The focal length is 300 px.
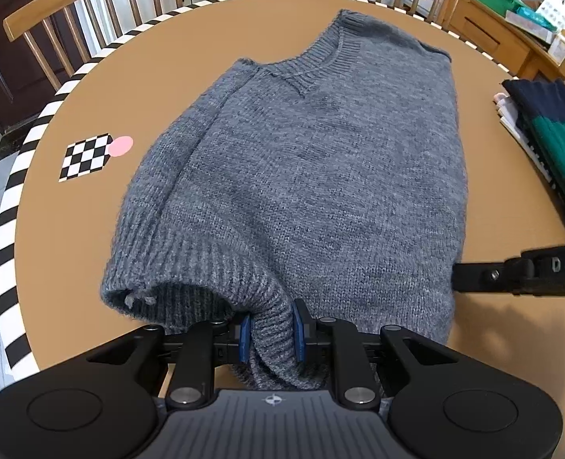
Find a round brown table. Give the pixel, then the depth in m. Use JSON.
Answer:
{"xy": [199, 63], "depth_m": 0.287}

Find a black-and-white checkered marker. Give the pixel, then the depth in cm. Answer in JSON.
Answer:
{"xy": [85, 156], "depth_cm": 21.4}

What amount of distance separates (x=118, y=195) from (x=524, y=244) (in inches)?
14.24

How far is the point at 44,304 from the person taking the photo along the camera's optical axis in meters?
0.158

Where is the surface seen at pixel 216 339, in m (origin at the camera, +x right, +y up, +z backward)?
(-0.021, -0.036, -0.091)

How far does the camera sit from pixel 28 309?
0.154 metres

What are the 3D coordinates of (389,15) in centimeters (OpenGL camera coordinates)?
(21.3, 42.1, -45.0)

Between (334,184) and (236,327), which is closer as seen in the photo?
(236,327)

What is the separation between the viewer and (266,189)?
170mm

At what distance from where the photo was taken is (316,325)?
10.5 cm

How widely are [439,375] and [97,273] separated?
197 mm

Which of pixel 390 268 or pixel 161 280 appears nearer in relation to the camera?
pixel 161 280

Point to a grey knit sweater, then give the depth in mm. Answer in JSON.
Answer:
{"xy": [310, 167], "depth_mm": 185}

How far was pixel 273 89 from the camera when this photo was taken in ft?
0.713

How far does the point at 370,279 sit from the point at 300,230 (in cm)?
4.5

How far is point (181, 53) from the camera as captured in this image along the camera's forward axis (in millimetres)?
299

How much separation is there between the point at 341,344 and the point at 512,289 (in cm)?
12.5

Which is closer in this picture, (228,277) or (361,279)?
(228,277)

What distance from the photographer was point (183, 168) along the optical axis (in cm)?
16.0

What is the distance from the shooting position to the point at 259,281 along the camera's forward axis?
114 mm

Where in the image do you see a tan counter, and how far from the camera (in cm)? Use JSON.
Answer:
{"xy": [175, 51], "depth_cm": 30.1}
